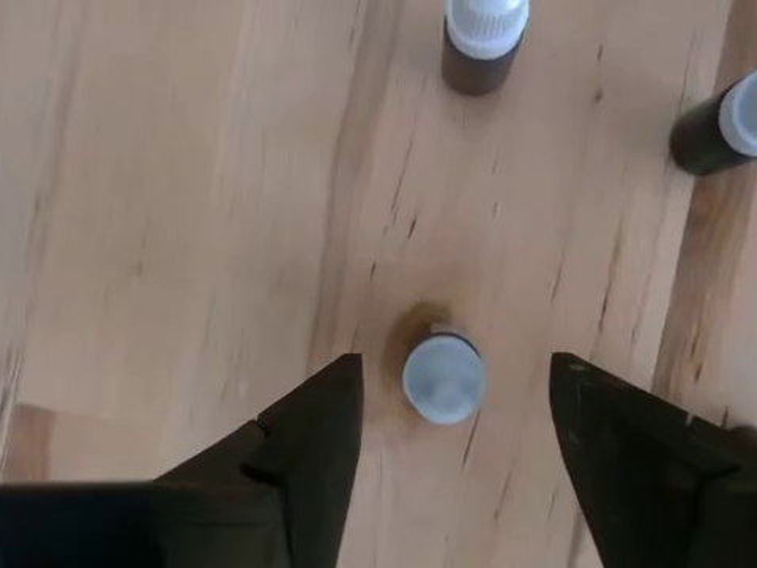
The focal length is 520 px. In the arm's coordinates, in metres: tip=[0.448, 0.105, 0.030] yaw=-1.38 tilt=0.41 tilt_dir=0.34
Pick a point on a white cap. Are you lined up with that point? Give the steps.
White cap: pixel (443, 379)
Spot straight below the gripper: (465, 373)
Error right in the image ~ -0.004 m
Error up in the image ~ -0.001 m
Image right, in the arm's axes = (cos(yaw), sin(yaw)) = (cos(-1.38), sin(-1.38)) = (0.190, -0.982)
Image up, in the arm's axes = (-sin(yaw), cos(yaw)) = (0.982, 0.190)
Move = error right * image right + error up * image up = -0.004 * (0.190, -0.982) + (-0.001) * (0.982, 0.190) = (-0.002, 0.004) m
Target = tip + move = (0.448, 0.105) + (-0.002, 0.004) = (0.446, 0.109) m
Length of the move = sqrt((-0.002)**2 + 0.004**2) = 0.004 m
Lined up (within 0.02 m)? 0.004 < 0.02, so yes
